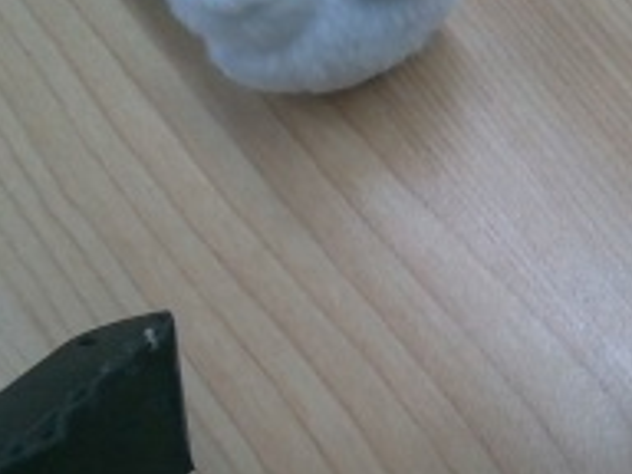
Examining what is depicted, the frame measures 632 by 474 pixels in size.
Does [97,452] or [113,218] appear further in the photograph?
[113,218]

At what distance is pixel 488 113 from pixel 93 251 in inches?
3.48

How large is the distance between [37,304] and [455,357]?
0.086m

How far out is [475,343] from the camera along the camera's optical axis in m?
0.138

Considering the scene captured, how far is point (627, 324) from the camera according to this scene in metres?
0.133

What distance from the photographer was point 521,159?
0.149 metres

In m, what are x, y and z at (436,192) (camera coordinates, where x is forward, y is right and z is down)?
(0.150, 0.026, -0.009)

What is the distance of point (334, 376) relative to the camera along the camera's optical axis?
0.465ft

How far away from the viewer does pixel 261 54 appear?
0.132 metres

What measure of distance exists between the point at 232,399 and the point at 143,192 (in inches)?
1.94

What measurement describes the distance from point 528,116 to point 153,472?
0.353ft

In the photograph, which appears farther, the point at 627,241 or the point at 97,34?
the point at 97,34

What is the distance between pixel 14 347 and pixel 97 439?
0.091 metres

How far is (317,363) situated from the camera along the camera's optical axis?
14.3cm

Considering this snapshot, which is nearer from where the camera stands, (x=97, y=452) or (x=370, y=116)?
(x=97, y=452)

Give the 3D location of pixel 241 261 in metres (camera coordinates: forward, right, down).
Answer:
(0.153, -0.014, 0.005)

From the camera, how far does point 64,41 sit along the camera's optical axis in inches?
7.06

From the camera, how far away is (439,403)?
0.136 metres

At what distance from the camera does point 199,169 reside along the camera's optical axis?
162mm

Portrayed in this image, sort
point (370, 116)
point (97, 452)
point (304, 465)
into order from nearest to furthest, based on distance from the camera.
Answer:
point (97, 452) < point (304, 465) < point (370, 116)

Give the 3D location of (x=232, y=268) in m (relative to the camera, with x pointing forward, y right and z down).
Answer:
(0.153, -0.016, 0.007)

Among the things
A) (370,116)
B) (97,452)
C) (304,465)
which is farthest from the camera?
(370,116)
